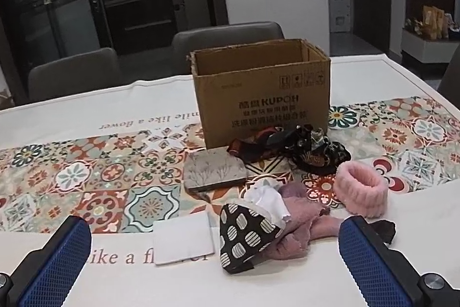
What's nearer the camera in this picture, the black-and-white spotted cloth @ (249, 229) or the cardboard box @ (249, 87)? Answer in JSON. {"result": "black-and-white spotted cloth"}
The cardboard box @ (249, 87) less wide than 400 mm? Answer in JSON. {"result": true}
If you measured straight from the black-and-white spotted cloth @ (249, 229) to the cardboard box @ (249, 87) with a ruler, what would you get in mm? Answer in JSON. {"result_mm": 239}
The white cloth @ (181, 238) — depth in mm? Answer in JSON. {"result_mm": 389}
